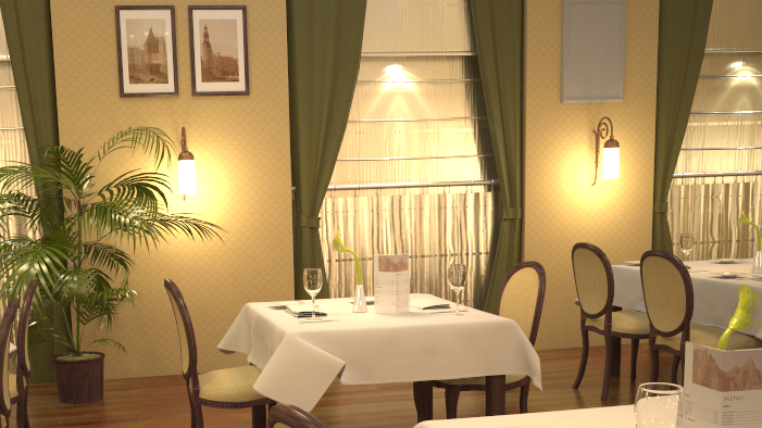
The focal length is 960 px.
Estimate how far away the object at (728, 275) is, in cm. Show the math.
Edge pixels: (709, 275), (751, 275)
Real size: about 23.7 cm
Apparent size = 751 - 709 = 42 px
Distance = focal length * real size / apparent size = 960 * 23.7 / 42 = 541.7 cm
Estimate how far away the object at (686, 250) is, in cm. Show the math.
Edge pixels: (687, 232), (687, 267)
Real size: about 21.5 cm
Apparent size = 267 - 232 = 35 px
Distance = focal length * real size / apparent size = 960 * 21.5 / 35 = 589.7 cm
